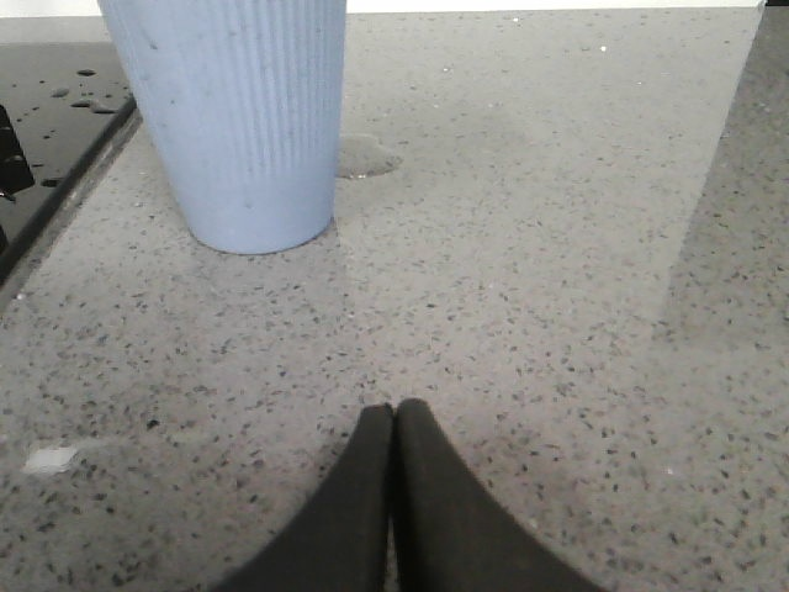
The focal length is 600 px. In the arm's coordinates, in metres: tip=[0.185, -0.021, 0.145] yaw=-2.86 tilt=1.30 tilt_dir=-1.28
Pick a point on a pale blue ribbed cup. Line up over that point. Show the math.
Pale blue ribbed cup: at (236, 117)
Going straight down, the gripper lands at: (408, 535)
Error right in the image ≈ -0.048 m
Error up in the image ≈ 0.103 m
Image right, in the arm's axes = (cos(yaw), sin(yaw)) = (cos(-2.86), sin(-2.86)) = (-0.961, -0.278)
Image up, in the arm's axes = (-sin(yaw), cos(yaw)) = (0.278, -0.961)
Move = error right × image right + error up × image up = -0.048 × (-0.961, -0.278) + 0.103 × (0.278, -0.961) = (0.075, -0.086) m
Goal = tip + move = (0.185, -0.021) + (0.075, -0.086) = (0.260, -0.107) m
Length of the move = √(0.075² + (-0.086)²) = 0.114 m
Lined up to begin with (within 0.02 m)? 0.114 ≥ 0.02, so no
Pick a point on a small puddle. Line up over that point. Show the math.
Small puddle: at (366, 156)
Going straight down, the gripper lands at: (408, 535)
Error right in the image ≈ -0.015 m
Error up in the image ≈ 0.197 m
Image right, in the arm's axes = (cos(yaw), sin(yaw)) = (cos(-2.86), sin(-2.86)) = (-0.961, -0.278)
Image up, in the arm's axes = (-sin(yaw), cos(yaw)) = (0.278, -0.961)
Move = error right × image right + error up × image up = -0.015 × (-0.961, -0.278) + 0.197 × (0.278, -0.961) = (0.069, -0.185) m
Goal = tip + move = (0.185, -0.021) + (0.069, -0.185) = (0.254, -0.206) m
Length of the move = √(0.069² + (-0.185)²) = 0.197 m
Lined up to begin with (within 0.02 m)? 0.197 ≥ 0.02, so no
